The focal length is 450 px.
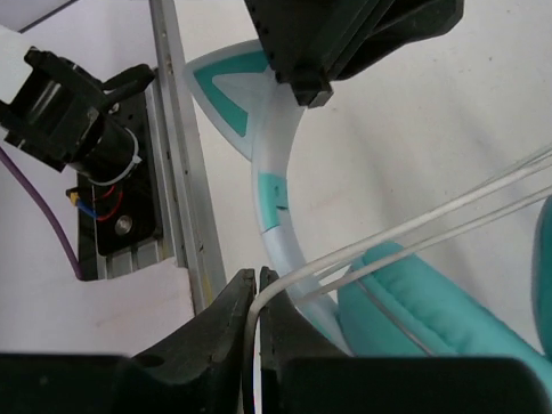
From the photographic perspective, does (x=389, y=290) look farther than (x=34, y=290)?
No

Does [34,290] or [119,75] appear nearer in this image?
[119,75]

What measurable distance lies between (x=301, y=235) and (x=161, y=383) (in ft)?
1.098

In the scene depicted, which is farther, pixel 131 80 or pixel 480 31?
pixel 131 80

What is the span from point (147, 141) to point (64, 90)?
12.3 centimetres

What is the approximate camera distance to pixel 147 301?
1.307 ft

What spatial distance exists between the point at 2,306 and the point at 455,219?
0.455 meters

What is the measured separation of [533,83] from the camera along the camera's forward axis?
0.345 metres

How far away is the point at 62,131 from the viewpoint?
1.175ft

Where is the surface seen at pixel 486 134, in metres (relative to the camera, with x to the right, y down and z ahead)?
(0.161, -0.056, 0.343)

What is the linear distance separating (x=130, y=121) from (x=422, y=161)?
1.007ft

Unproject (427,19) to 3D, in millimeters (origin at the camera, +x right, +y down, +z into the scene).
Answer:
(61, -75, 182)

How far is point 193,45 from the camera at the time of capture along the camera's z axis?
50.7cm

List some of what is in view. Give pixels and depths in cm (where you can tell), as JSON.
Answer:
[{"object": "cat ear", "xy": [225, 92], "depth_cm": 18.0}, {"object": "headband", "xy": [282, 179], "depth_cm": 18.2}, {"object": "white cable", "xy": [447, 208]}]

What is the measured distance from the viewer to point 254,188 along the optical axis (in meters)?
0.179

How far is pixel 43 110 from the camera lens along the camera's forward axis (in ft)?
1.129

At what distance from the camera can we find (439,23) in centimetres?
18.8

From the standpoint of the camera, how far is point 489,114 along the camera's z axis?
34.8cm
